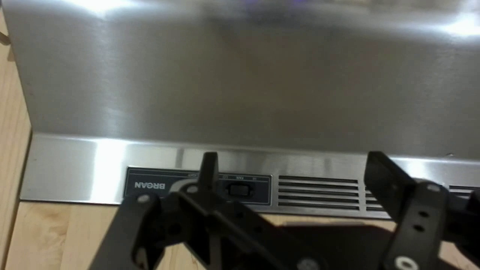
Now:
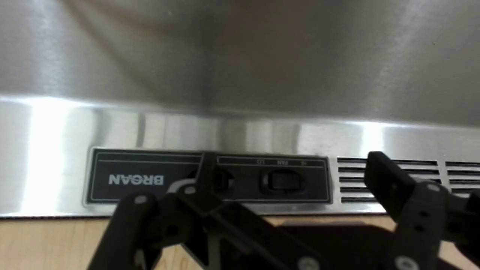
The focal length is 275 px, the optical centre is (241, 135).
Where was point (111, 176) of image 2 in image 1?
[136, 183]
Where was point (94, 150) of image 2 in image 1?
[127, 167]
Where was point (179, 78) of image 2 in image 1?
[172, 128]
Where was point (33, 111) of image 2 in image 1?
[97, 145]
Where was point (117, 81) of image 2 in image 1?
[139, 130]
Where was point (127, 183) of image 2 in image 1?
[144, 187]
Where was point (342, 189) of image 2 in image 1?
[279, 196]
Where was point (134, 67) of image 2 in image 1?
[147, 124]
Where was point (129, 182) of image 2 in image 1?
[146, 186]
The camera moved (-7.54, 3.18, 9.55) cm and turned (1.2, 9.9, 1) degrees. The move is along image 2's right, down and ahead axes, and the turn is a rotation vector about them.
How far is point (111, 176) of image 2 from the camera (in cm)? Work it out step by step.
Match in image 1: (136, 183)
Lens distortion: small
Without the rotation = (136, 183) rotated by (-1.2, -9.9, -1) degrees = (78, 196)
Shift in x = 78 - 111 = -33 px
Pixels from centre = 78 - 241 = -163 px
Depth = (focal length * move right - pixels from centre * move ahead) / shift = (275 * (-7.54) - (-163) * 9.55) / (-33) = (-2073.5 - (-1556.65)) / (-33) = -516.85 / (-33) = 15.7 cm
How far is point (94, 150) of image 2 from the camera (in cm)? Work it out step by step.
Match in image 1: (127, 167)
Lens distortion: small
Without the rotation = (127, 167) rotated by (-1.2, -9.9, -1) degrees = (67, 179)
Shift in y = 179 - 150 = 29 px
Pixels from centre = 179 - 135 = 44 px
Depth = (focal length * move down - pixels from centre * move ahead) / shift = (275 * 3.18 - 44 * 9.55) / 29 = (874.5 - 420.2) / 29 = 454.3 / 29 = 15.7 cm
